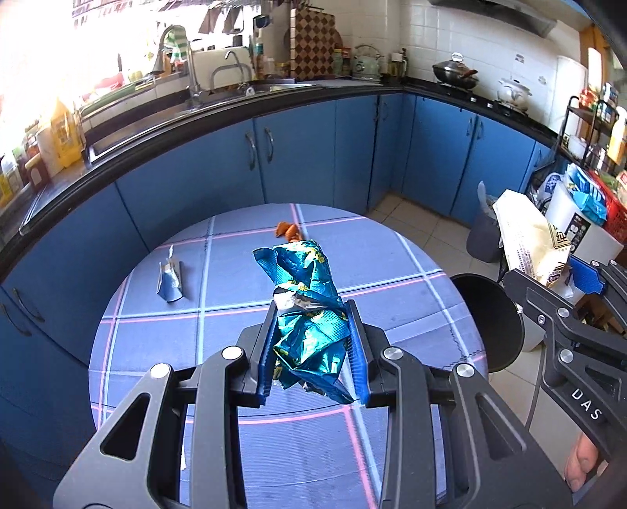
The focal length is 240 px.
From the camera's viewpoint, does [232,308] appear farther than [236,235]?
No

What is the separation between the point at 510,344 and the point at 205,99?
1.163 m

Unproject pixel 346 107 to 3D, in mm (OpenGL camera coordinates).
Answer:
(130, 555, -801)

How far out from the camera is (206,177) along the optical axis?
51.7cm

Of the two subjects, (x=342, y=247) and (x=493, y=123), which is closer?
(x=342, y=247)

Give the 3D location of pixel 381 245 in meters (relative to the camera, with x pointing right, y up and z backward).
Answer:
(0.114, 0.011, -0.390)

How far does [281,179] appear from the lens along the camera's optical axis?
0.731 metres

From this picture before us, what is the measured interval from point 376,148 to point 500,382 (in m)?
1.244

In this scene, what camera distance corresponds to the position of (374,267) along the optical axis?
14.03 inches

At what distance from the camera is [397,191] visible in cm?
157.0

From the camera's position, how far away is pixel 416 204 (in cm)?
154.3

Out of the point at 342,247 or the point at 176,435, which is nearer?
the point at 176,435

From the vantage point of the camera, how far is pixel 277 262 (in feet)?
0.391

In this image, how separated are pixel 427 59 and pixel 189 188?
1.851m

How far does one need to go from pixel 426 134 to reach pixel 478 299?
1.128 metres

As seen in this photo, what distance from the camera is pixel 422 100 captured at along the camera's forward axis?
1.071 meters

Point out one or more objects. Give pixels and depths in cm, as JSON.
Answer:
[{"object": "round table", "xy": [265, 450], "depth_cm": 18.3}, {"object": "small orange scrap", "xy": [288, 230], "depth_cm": 39.2}, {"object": "small torn blue-and-white packet", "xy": [169, 280], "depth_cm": 32.2}, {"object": "crumpled teal foil wrapper", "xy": [306, 298], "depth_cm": 10.3}, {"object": "dark round bin", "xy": [490, 313], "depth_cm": 42.8}]

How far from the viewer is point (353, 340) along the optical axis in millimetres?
87
